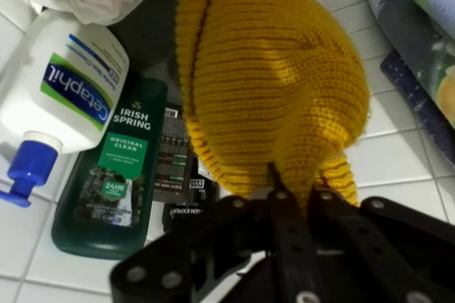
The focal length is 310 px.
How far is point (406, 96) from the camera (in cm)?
42.9
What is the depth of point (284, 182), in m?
0.14
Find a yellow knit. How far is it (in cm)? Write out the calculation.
Location: (265, 89)
Endpoints: (183, 106), (369, 106)
Size in the image = 369 - 183 = 186 px
True size ~ 9.7 cm
Distance = focal length * true size / size in the image = 310 * 9.7 / 186 = 16.2 cm
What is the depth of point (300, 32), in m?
0.16
